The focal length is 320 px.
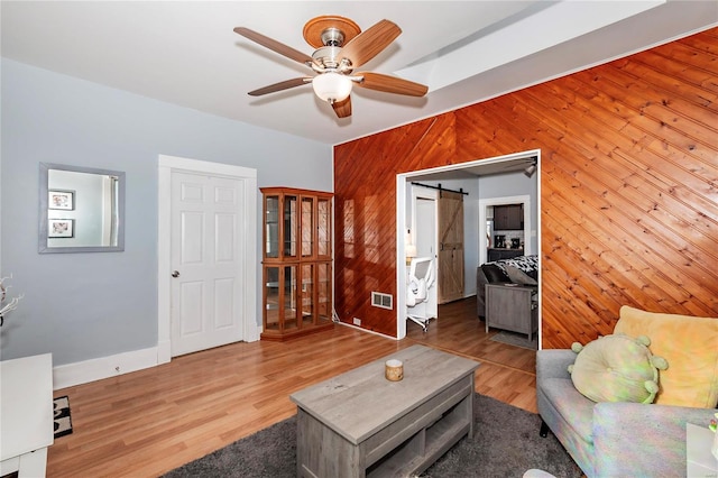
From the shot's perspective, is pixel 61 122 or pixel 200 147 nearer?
pixel 61 122

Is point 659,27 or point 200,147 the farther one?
point 200,147

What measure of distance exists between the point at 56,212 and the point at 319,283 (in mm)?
2941

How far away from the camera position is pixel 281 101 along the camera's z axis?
3.45m

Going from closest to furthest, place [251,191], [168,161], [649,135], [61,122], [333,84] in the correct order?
[333,84], [649,135], [61,122], [168,161], [251,191]

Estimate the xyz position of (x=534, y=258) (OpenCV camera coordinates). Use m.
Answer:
(2.86, 0.32, 5.17)

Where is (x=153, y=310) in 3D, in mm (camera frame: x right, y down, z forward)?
(-2234, 773, 3451)

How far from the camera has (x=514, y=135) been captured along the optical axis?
3162 millimetres

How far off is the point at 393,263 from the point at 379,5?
2.98 meters

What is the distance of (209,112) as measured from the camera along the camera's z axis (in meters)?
3.80

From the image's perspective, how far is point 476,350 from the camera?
381 cm

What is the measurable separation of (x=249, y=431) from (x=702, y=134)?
3814mm

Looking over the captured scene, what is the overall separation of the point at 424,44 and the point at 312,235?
2820 millimetres

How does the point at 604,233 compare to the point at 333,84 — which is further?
the point at 604,233

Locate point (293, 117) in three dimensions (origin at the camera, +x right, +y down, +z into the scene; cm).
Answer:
(-81, -150, 392)

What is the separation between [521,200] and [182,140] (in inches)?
238

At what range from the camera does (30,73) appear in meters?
2.76

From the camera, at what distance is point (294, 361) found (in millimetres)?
3496

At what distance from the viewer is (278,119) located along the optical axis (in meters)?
4.00

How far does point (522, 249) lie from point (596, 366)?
5195 mm

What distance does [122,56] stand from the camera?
102 inches

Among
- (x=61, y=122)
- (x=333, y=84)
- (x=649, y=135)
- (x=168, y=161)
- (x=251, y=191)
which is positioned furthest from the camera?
(x=251, y=191)

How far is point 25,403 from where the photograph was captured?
1562 mm
